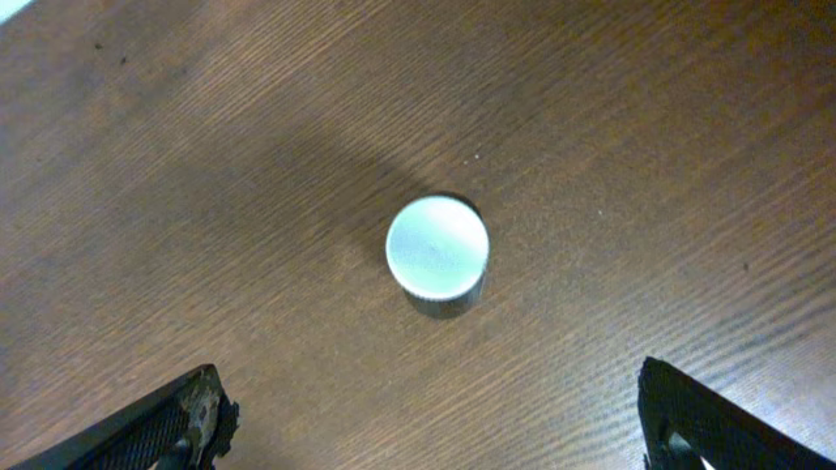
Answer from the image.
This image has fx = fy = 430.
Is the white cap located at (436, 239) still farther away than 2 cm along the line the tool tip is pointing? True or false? true
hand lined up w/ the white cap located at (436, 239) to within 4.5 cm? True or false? true
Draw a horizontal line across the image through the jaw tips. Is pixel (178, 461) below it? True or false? true
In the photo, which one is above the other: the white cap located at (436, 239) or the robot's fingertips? the white cap located at (436, 239)
